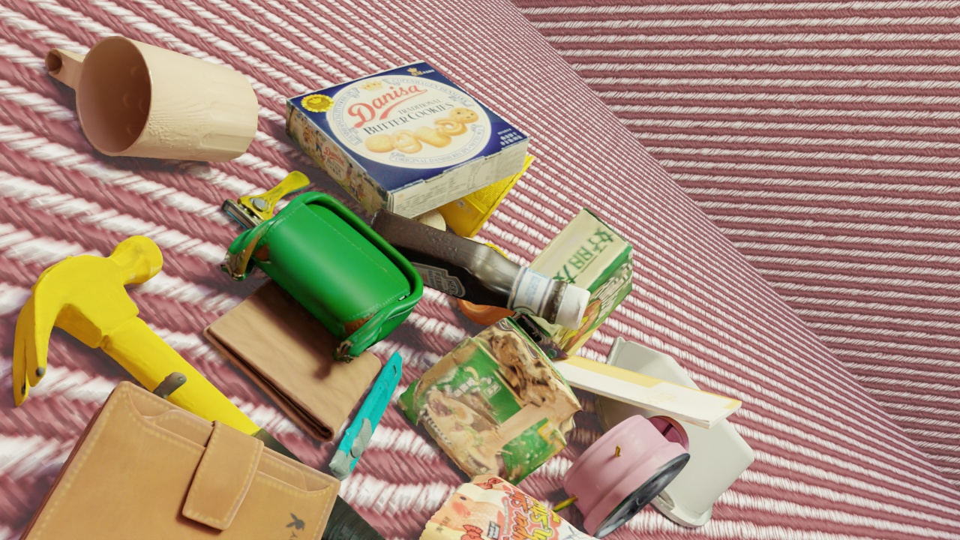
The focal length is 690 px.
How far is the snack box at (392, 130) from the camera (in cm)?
70.7
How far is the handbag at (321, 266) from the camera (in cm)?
52.7
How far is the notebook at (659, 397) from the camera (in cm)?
74.5
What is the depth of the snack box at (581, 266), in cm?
72.8
